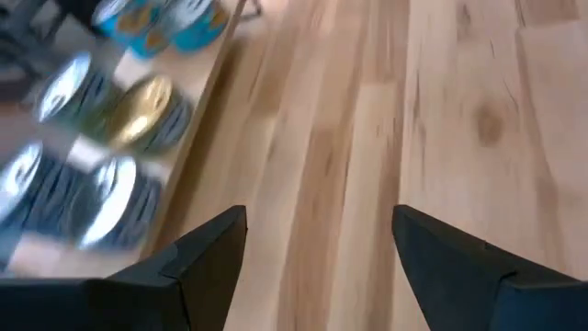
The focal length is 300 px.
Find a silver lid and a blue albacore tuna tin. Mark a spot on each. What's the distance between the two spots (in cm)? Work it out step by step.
Silver lid: at (66, 82), depth ~ 32.2 cm
Blue albacore tuna tin: at (198, 17), depth ~ 33.8 cm
Difference across the image ~ 16.1 cm
Depth difference = 33.8 - 32.2 = 1.6 cm
Distance = sqrt(difference across the image**2 + depth difference**2) = sqrt(16.1**2 + 1.6**2) = 16.2 cm
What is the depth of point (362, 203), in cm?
24.3
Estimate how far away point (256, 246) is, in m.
0.26
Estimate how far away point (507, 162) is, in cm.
21.2
